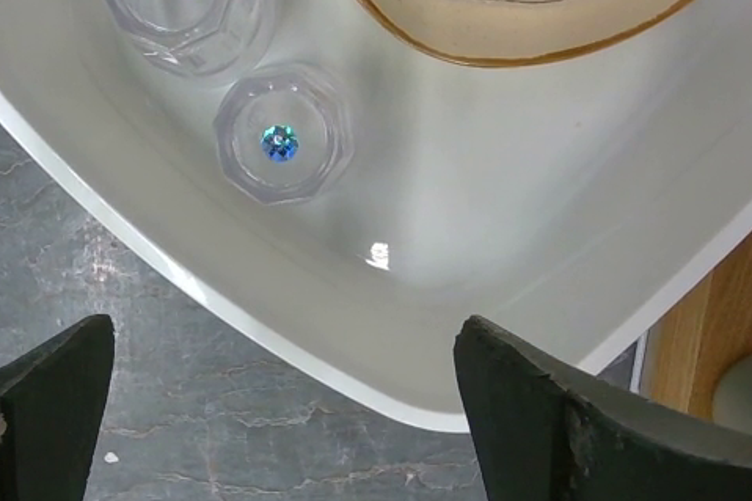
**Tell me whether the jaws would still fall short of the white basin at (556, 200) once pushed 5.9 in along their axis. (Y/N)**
N

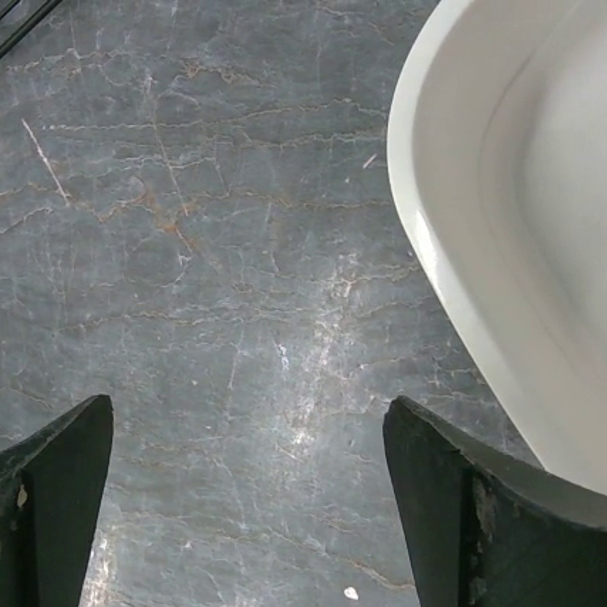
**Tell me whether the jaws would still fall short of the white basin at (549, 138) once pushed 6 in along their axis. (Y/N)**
N

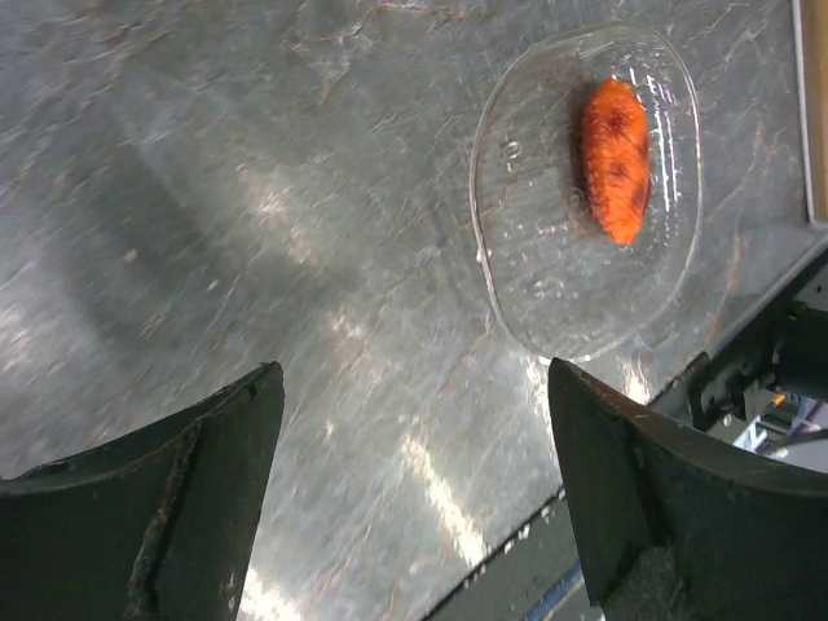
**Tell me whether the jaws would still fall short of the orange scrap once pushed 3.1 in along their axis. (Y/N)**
Y

